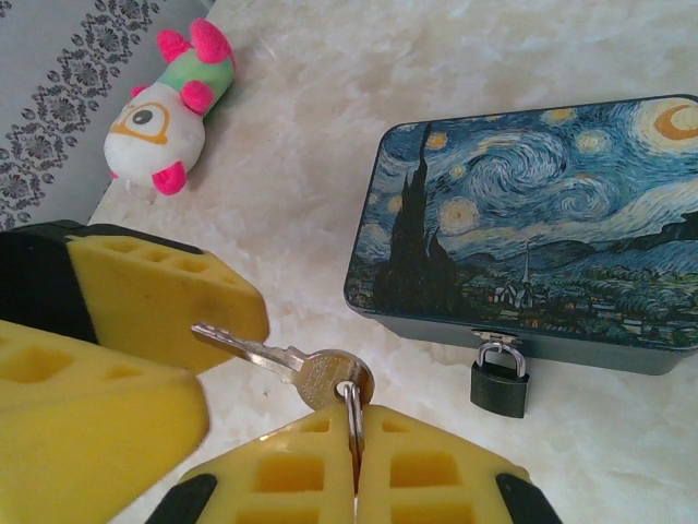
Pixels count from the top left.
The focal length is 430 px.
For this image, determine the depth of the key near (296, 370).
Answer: 3.8 inches
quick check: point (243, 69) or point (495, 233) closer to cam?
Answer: point (495, 233)
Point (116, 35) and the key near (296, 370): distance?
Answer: 27.3 inches
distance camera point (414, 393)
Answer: 11.3 inches
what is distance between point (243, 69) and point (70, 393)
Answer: 21.4 inches
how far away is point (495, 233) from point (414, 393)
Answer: 4.9 inches
